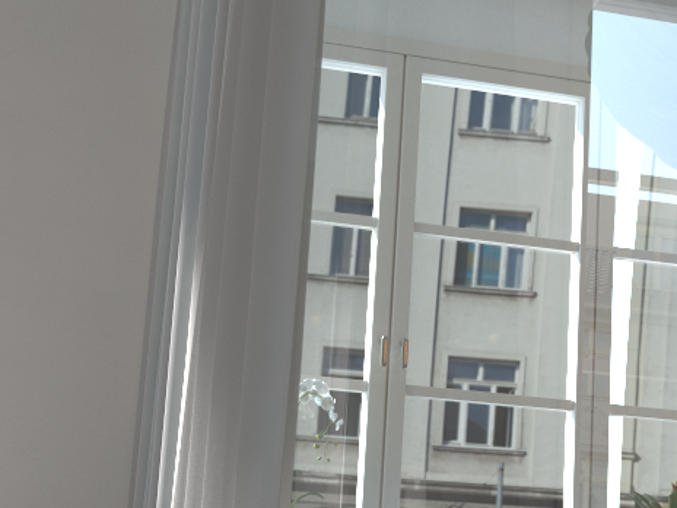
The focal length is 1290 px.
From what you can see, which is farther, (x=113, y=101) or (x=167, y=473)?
(x=113, y=101)

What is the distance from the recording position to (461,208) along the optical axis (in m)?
0.95

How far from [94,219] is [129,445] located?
20.7 inches

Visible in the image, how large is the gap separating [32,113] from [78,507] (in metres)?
0.91

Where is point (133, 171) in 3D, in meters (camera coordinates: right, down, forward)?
(-0.48, -0.19, 3.03)

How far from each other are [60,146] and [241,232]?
189 centimetres

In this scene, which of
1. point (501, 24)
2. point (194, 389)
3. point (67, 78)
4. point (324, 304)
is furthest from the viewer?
point (67, 78)

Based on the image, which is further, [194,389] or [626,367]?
[194,389]

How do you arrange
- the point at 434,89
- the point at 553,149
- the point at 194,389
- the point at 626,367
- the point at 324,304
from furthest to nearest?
the point at 324,304 → the point at 194,389 → the point at 434,89 → the point at 553,149 → the point at 626,367

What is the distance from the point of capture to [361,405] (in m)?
1.20

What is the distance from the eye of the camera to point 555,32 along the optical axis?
80 cm

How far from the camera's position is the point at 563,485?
2.27ft

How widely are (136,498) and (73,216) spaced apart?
86 cm

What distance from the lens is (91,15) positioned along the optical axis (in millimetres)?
3098

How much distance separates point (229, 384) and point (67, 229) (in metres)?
1.87

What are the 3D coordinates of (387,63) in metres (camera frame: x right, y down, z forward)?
(0.05, -0.18, 1.26)

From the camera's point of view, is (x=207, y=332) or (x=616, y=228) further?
(x=207, y=332)

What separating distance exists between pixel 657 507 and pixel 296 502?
928 mm

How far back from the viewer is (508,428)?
0.79m

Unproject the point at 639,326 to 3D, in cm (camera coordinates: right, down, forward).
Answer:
(15, 4, 63)

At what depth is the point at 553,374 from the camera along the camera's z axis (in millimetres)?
729

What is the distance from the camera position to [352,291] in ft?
4.27

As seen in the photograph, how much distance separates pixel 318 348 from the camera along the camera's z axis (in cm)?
144
